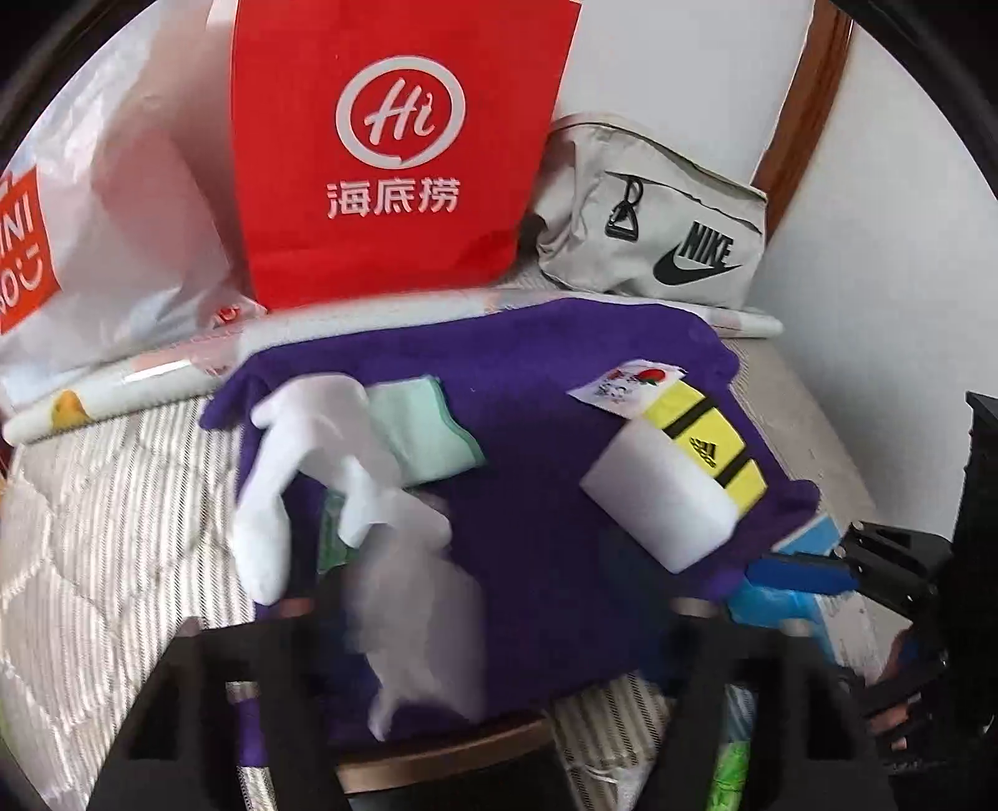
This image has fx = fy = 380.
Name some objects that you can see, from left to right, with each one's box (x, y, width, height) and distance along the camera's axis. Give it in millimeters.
1. purple cloth: [201, 299, 618, 417]; 198 mm
2. mint green cloth: [317, 376, 168, 199]; 204 mm

